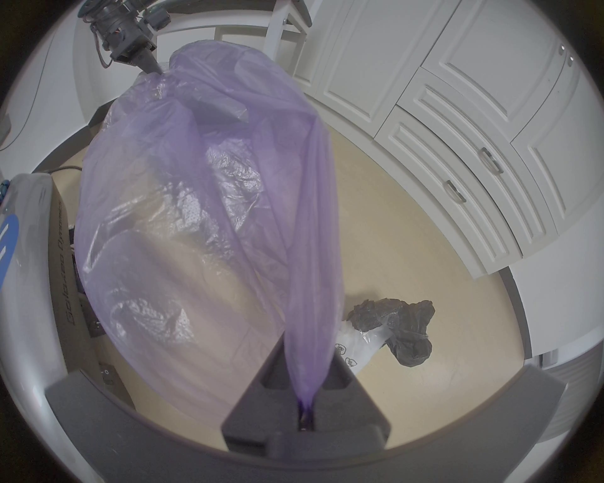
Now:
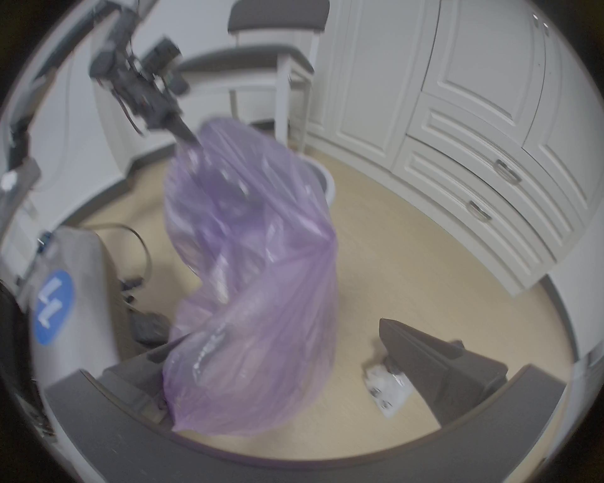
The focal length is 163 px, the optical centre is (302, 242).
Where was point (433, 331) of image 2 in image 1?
[398, 295]
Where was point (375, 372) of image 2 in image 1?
[341, 328]
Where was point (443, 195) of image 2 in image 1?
[421, 170]
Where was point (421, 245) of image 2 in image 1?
[393, 213]
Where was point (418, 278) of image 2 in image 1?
[387, 243]
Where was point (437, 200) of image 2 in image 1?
[415, 174]
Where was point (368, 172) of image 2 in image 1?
[350, 136]
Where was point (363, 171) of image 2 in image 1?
[344, 134]
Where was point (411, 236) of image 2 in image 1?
[384, 203]
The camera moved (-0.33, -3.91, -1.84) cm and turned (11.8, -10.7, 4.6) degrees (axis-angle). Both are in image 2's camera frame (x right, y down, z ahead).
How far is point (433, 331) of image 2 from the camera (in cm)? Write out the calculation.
Match in image 1: (398, 295)
Lens distortion: too large to triangulate
Depth ≈ 30.3 cm
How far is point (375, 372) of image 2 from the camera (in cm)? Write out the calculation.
Match in image 1: (341, 328)
Lens distortion: too large to triangulate
Depth ≈ 22.5 cm
